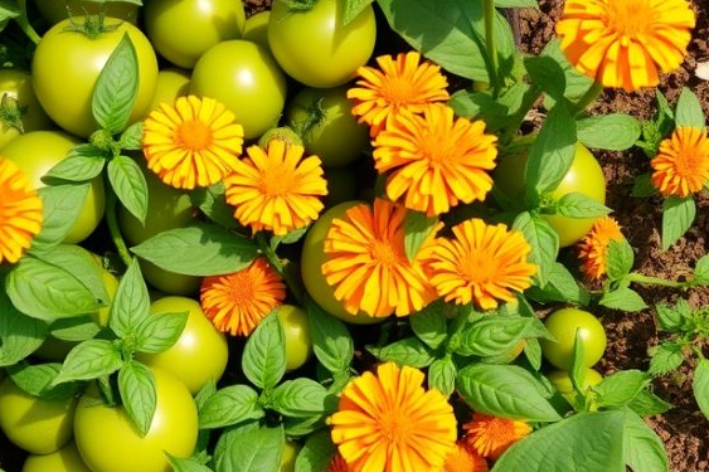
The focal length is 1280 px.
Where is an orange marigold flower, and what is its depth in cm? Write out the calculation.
Pixel: (626, 29)
Opposite edges: (555, 30), (691, 29)
Size in pixels = sqrt((691 - 555)^2 + (30 - 29)^2) = 136 px
Real size ≈ 5.8 cm
Distance = focal length * real size / size in pixels = 1280 * 5.8 / 136 = 54.6 cm
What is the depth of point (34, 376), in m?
0.646
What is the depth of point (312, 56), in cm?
63.8
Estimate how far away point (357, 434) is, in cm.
60.3
